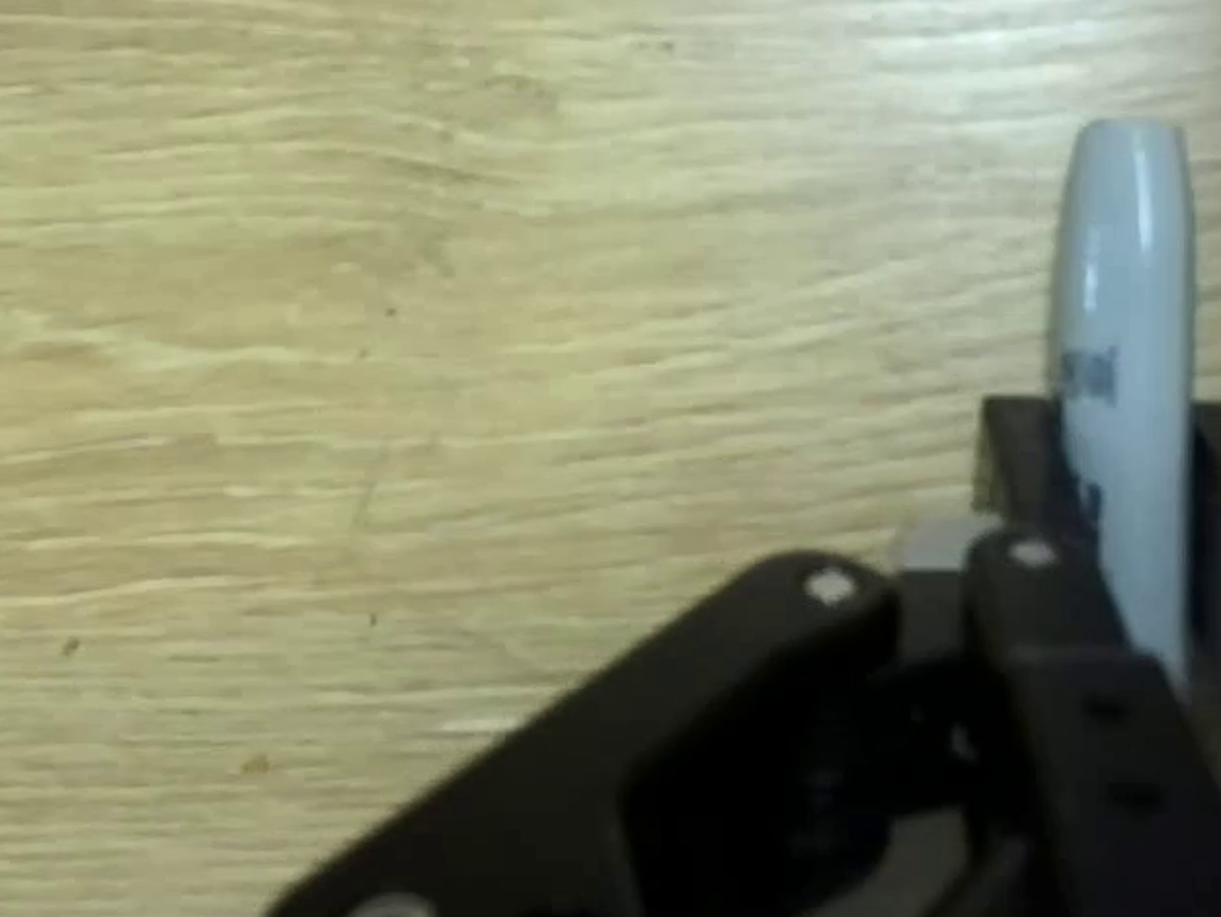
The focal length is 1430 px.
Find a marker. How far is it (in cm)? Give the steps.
Position in the image: (1128, 281)
Edge pixels: (1062, 407), (1190, 407)
Size in the image = 1190 - 1062 = 128 px
True size ~ 1.4 cm
Distance = focal length * true size / size in the image = 1430 * 1.4 / 128 = 15.6 cm
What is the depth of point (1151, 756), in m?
0.10
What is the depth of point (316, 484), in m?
0.19
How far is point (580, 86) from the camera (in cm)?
18.4
